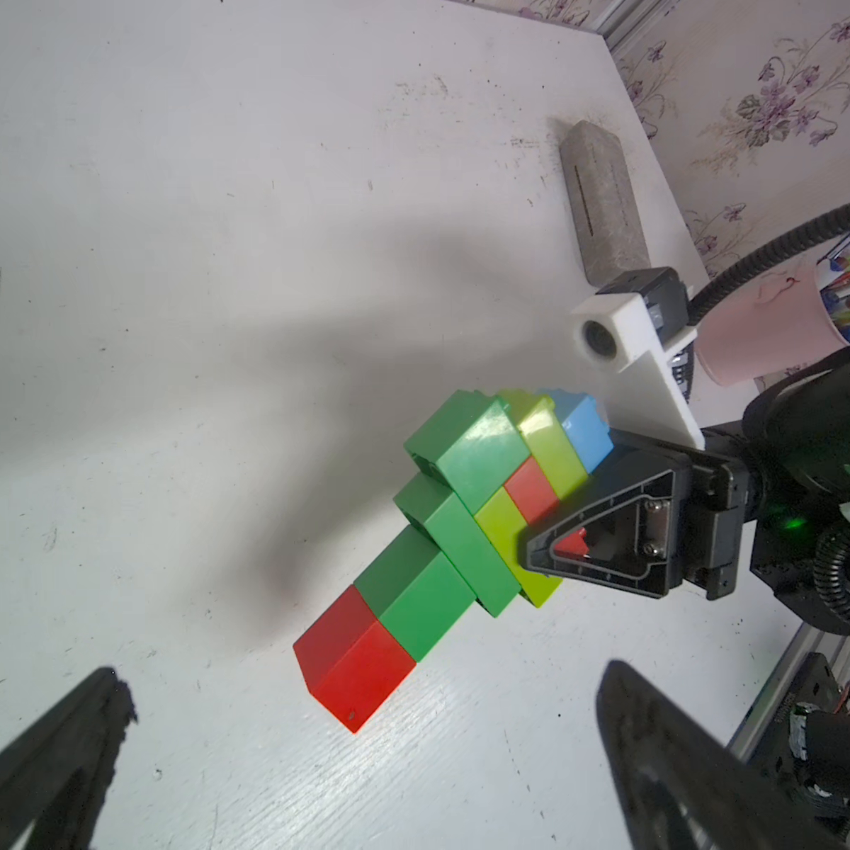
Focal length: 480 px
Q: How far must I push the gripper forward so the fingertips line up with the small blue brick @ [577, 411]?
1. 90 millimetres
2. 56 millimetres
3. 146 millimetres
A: 3
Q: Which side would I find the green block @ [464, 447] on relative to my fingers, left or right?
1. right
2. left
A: 1
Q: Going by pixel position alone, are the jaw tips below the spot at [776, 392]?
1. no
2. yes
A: 2
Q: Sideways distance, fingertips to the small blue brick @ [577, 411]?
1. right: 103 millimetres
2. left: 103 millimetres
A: 1
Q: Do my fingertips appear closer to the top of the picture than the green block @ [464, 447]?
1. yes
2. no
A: 2
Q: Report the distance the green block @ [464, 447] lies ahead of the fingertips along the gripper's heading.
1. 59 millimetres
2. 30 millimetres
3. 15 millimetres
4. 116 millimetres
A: 4
